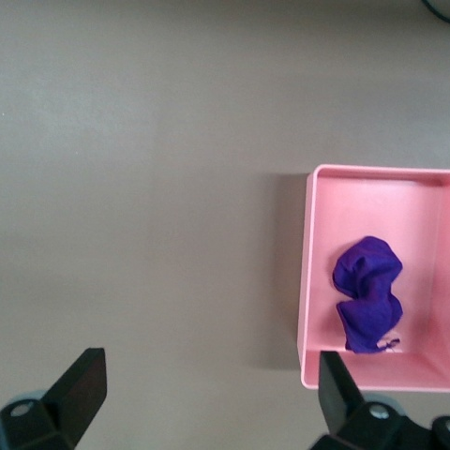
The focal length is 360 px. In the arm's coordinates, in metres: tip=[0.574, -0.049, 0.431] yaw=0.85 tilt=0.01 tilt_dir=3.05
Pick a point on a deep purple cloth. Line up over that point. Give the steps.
Deep purple cloth: pixel (366, 271)
Spot straight below the gripper: (233, 235)
Error right in the picture ≈ 0.204 m
Error up in the picture ≈ -0.054 m
Picture right, in the arm's axes = (cos(yaw), sin(yaw)) = (cos(0.85), sin(0.85)) = (0.660, 0.751)
Picture up, in the arm's axes = (-sin(yaw), cos(yaw)) = (-0.751, 0.660)
Move = error right × picture right + error up × picture up = 0.204 × (0.660, 0.751) + (-0.054) × (-0.751, 0.660) = (0.175, 0.118) m
Goal = tip + move = (0.574, -0.049) + (0.175, 0.118) = (0.749, 0.069) m
Length of the move = √(0.175² + 0.118²) = 0.211 m
Lined up already (within 0.02 m)? 0.211 ≥ 0.02, so no
